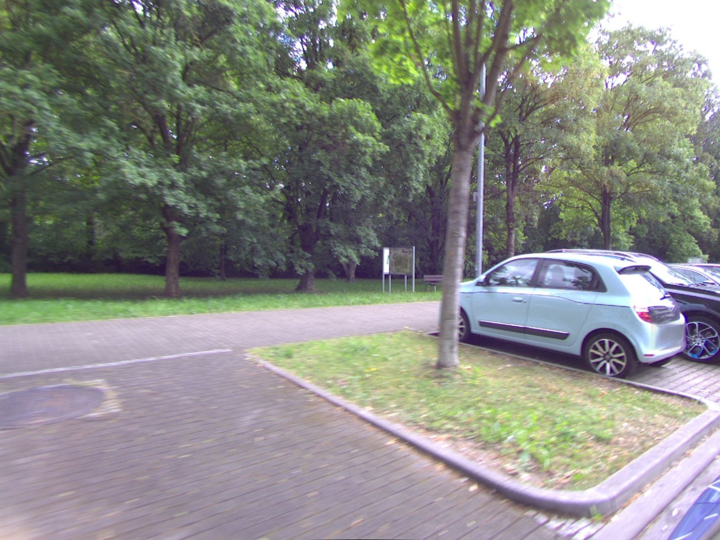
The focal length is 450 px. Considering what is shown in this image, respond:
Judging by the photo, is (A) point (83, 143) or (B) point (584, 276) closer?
(B) point (584, 276)

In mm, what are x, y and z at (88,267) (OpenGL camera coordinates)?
(-19026, 197, -31591)

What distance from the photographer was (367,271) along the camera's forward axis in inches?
1435

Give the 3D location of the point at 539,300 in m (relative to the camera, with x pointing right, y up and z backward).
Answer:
(2.58, -0.42, -6.38)

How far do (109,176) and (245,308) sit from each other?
388 cm

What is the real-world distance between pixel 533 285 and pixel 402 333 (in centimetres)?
227

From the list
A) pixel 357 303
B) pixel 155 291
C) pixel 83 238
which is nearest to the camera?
pixel 357 303

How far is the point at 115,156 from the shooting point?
9.74 meters

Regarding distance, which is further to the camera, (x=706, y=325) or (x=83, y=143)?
(x=83, y=143)

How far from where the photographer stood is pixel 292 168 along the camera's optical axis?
12.6 metres

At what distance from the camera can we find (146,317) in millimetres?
8234

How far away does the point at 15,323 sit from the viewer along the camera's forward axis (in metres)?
7.28

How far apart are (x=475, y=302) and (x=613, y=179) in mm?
17957

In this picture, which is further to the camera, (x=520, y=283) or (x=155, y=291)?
(x=155, y=291)

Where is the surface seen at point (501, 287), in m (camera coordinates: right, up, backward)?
(2.20, -0.26, -6.92)

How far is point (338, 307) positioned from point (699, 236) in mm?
46574

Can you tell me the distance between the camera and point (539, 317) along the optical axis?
6404 millimetres

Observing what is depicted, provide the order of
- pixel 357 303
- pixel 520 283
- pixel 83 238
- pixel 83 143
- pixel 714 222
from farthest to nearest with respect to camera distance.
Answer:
pixel 714 222, pixel 83 238, pixel 357 303, pixel 83 143, pixel 520 283

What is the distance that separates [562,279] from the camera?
6.30 metres

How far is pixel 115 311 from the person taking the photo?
8470mm

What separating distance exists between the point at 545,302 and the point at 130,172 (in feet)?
28.5

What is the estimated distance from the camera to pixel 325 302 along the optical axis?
37.0 feet

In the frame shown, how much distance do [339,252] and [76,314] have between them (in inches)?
349
